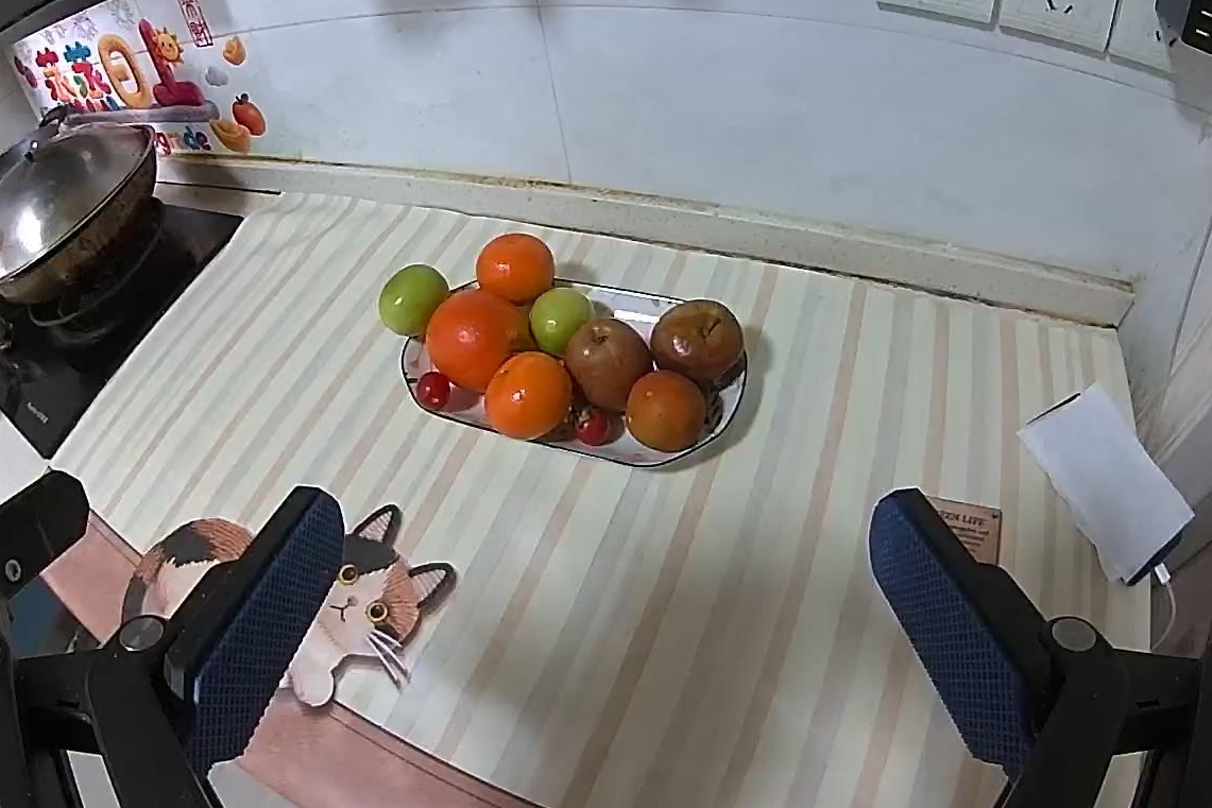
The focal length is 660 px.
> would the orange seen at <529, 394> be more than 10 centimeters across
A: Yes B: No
B
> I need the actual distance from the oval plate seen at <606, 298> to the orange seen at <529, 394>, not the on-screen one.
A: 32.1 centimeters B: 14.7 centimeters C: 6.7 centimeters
B
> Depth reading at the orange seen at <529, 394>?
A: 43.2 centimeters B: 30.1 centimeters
A
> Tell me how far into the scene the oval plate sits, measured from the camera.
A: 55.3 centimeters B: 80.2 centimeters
A
